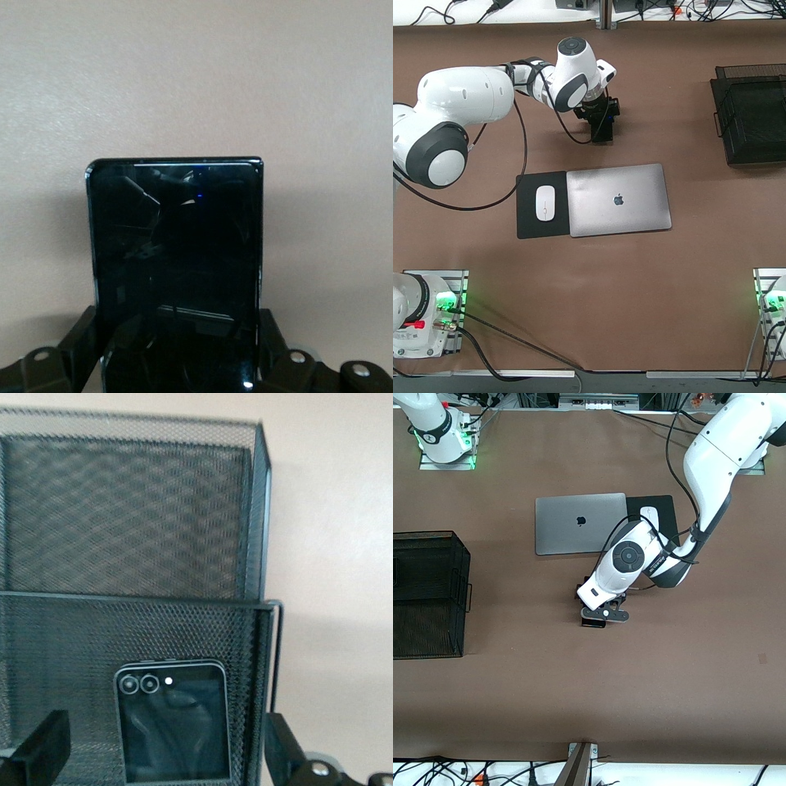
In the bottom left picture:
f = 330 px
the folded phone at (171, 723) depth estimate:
214 millimetres
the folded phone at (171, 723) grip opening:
70 millimetres
